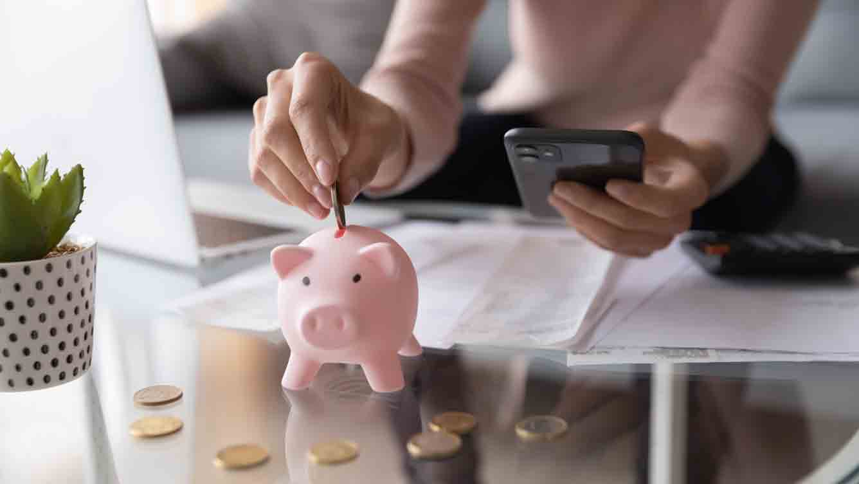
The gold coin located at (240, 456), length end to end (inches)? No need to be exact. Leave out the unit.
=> 1
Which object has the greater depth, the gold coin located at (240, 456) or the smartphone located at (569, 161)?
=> smartphone
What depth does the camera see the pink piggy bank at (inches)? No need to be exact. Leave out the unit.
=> 30
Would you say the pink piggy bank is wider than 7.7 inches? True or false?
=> False
